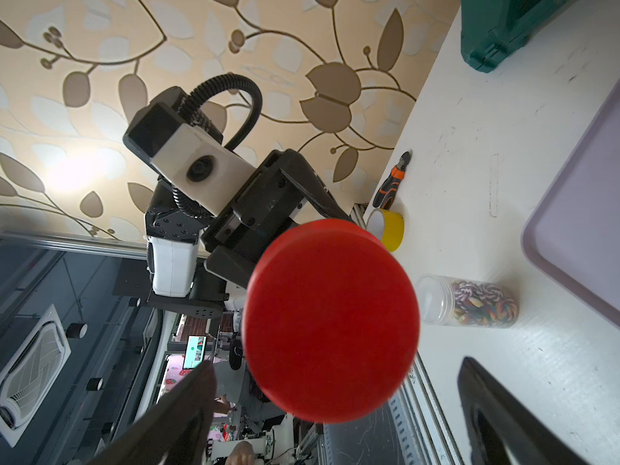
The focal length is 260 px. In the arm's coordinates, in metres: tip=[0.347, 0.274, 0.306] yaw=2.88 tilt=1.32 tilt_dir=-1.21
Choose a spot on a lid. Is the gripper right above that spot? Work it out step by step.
Lid: pixel (330, 318)
Going straight down, the gripper lands at: (331, 376)
Error right in the image ≈ 0.006 m
Error up in the image ≈ 0.018 m
Image right, in the arm's axes = (cos(yaw), sin(yaw)) = (cos(2.88), sin(2.88)) = (-0.966, 0.259)
Image up, in the arm's axes = (-sin(yaw), cos(yaw)) = (-0.259, -0.966)
Move = error right × image right + error up × image up = 0.006 × (-0.966, 0.259) + 0.018 × (-0.259, -0.966) = (-0.010, -0.016) m
New position = tip + move = (0.347, 0.274) + (-0.010, -0.016) = (0.337, 0.258) m
Distance to move = √((-0.010)² + (-0.016)²) = 0.019 m
Lined up (within 0.02 m)? 0.019 < 0.02, so yes
